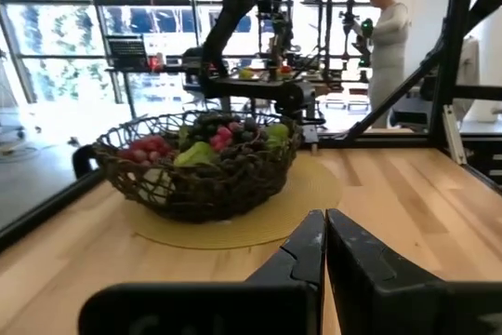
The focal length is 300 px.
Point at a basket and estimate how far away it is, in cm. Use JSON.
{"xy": [201, 194], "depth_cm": 38.0}
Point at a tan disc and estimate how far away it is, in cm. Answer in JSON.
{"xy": [312, 191], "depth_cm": 52.8}
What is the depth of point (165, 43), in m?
3.858
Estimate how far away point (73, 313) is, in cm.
28.9
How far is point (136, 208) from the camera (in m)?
0.473
